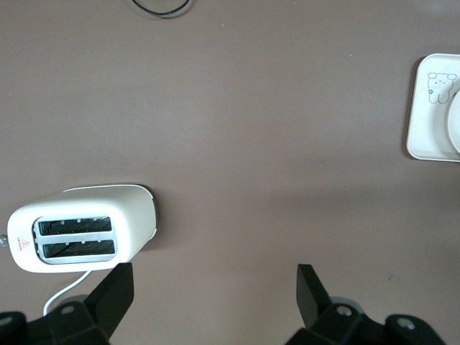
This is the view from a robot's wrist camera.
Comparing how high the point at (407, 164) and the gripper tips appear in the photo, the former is higher.
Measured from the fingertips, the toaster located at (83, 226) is 0.437 m away.
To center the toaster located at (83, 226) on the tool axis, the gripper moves 0.265 m to the left and 0.062 m down.
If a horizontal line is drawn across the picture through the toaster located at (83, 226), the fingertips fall below it.
